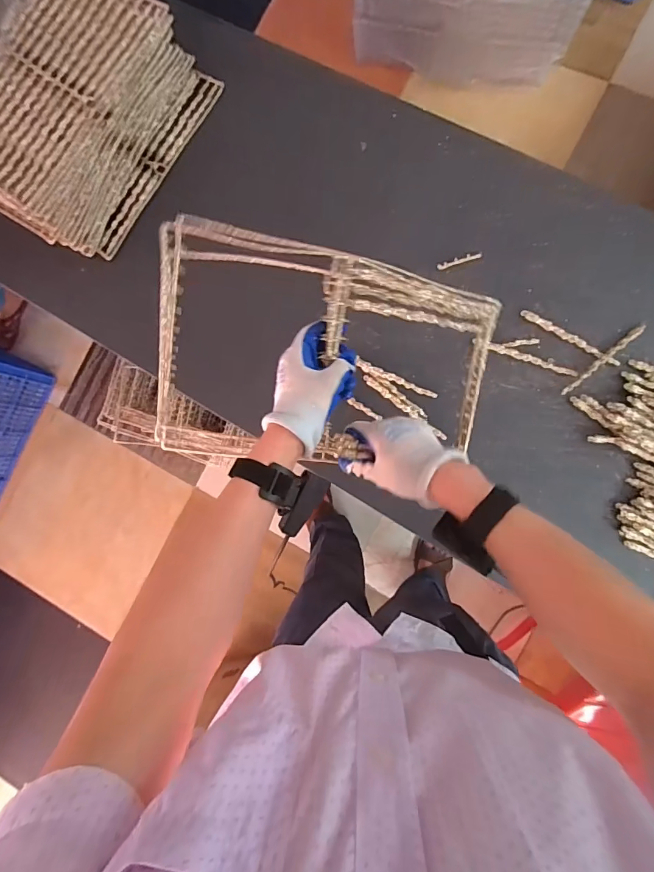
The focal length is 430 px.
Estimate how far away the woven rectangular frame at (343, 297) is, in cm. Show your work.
Edge pixels: (158, 328), (496, 328)
True size ≈ 37.2 cm
Size in the image = 496 − 158 = 338 px
Distance from the camera = focal length × true size ÷ size in the image = 430 × 37.2 ÷ 338 = 47.3 cm
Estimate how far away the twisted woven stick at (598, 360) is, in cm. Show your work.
Edge pixels: (562, 390), (645, 328)
True size ≈ 15.5 cm
Size in the image = √((645 − 562)² + (390 − 328)²) = 104 px
Distance from the camera = focal length × true size ÷ size in the image = 430 × 15.5 ÷ 104 = 64.1 cm
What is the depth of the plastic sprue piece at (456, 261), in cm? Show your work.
Edge pixels: (436, 269), (482, 253)
True size ≈ 7.7 cm
Size in the image = √((482 − 436)² + (269 − 253)²) = 49 px
Distance from the camera = focal length × true size ÷ size in the image = 430 × 7.7 ÷ 49 = 67.6 cm
